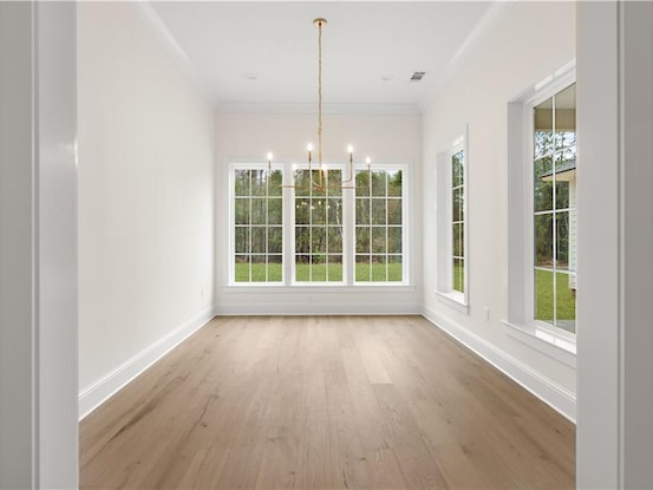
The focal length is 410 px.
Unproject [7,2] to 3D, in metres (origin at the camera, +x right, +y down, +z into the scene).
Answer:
(-0.78, -0.59, 1.01)

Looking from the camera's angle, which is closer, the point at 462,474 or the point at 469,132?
the point at 462,474

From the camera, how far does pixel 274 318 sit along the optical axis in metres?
5.84

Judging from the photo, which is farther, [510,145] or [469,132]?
[469,132]

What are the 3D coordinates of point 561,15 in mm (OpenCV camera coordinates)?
(1516, -1479, 2689)

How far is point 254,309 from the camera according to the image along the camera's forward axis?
6013 millimetres

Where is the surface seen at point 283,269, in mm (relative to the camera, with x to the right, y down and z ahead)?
(-633, 368, 6146)

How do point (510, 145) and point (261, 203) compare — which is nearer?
point (510, 145)

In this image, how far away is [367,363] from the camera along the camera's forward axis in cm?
368

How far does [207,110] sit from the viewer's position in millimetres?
5581

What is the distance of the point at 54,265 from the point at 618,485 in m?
1.53

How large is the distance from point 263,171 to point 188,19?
269 cm

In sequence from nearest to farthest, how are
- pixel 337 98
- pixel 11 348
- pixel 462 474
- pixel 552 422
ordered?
pixel 11 348 → pixel 462 474 → pixel 552 422 → pixel 337 98

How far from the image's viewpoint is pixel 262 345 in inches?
170

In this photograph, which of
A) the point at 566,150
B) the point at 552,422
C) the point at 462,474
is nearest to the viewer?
the point at 462,474

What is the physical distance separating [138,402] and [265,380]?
35.0 inches

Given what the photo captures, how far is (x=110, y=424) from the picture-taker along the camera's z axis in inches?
94.3

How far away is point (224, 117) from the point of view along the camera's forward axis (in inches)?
237

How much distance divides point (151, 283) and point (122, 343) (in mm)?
704

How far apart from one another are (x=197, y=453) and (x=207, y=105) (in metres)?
4.67

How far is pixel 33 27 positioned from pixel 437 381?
310 cm

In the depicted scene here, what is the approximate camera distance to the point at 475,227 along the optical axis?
4144 millimetres

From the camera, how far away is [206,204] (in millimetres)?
5558
